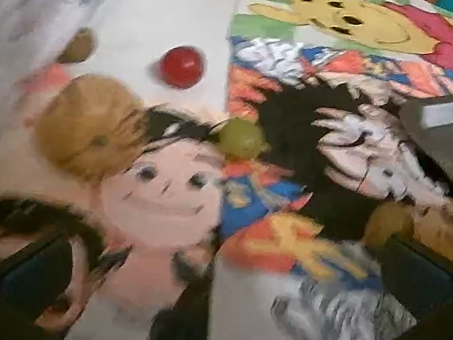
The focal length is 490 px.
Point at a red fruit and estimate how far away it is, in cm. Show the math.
Pixel: (183, 63)
Opposite edges: (159, 67), (203, 67)
Span in the image = 203 - 159 = 44 px
True span: about 3.1 cm
Depth = focal length * true span / span in the image = 490 * 3.1 / 44 = 34.5 cm
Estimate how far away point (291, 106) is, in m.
0.350
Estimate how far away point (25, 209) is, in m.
0.219
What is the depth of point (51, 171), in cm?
24.5
